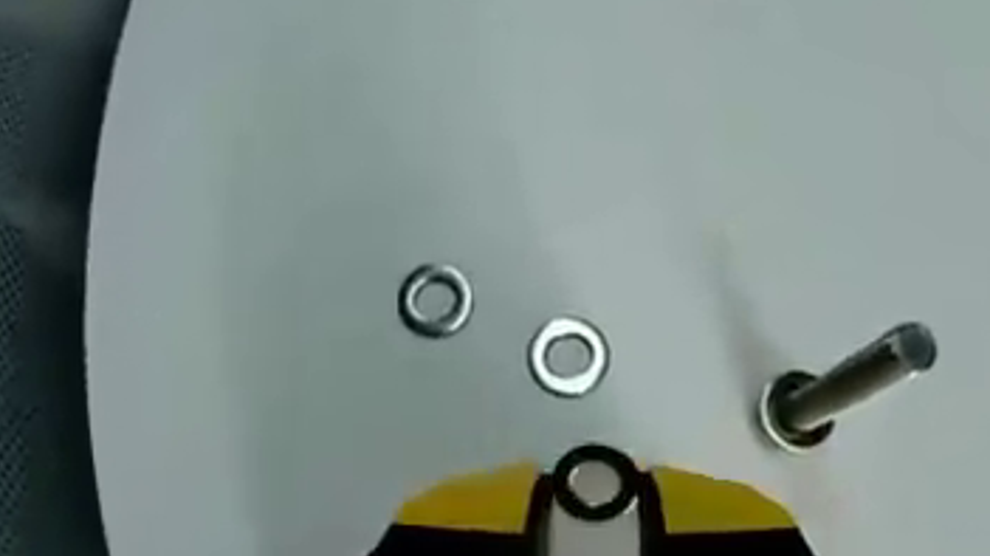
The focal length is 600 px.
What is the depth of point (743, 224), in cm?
16.2
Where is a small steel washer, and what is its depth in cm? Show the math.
Pixel: (435, 278)
Opposite edges: (435, 266), (435, 337)
Apparent size = 337 - 266 = 71 px
Physical size ≈ 1.8 cm
Distance = focal length · physical size / apparent size = 600 · 1.8 / 71 = 15.2 cm
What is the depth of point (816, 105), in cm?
18.4
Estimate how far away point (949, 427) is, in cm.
13.3
